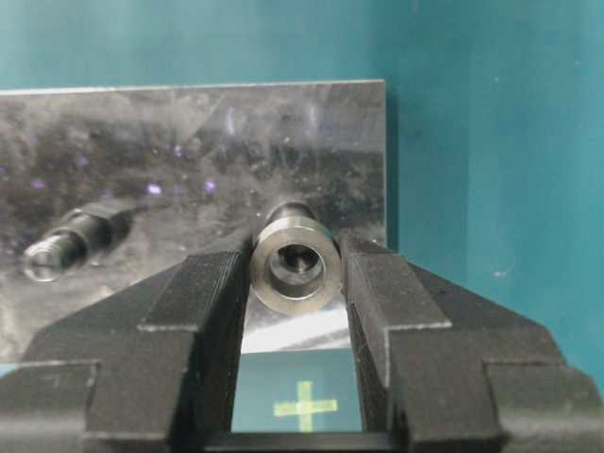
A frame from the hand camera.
<question>If I'm looking through this camera, how far away is the spot at pixel (x=540, y=358), in centimetres? A rough figure will do. Digits only.</question>
<answer>8</answer>
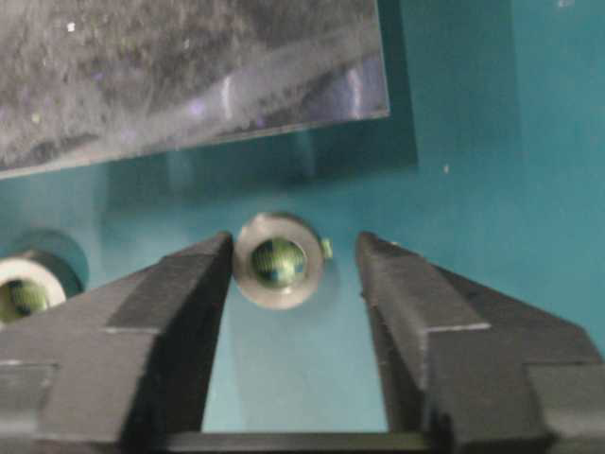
<question>If I'm looking through this camera, how far away is the spot at pixel (x=102, y=50), in centimetres? A rough figure will do. Digits only.</question>
<answer>14</answer>
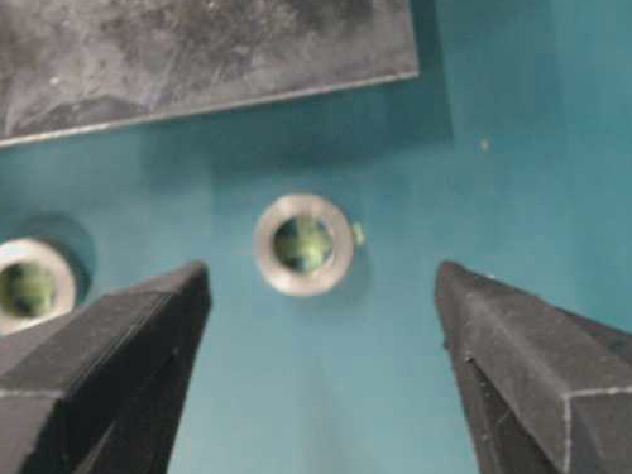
<question>If I'm looking through this camera, how far away is the spot at pixel (x=558, y=326), in centimetres? A rough figure will do. Digits only.</question>
<answer>11</answer>
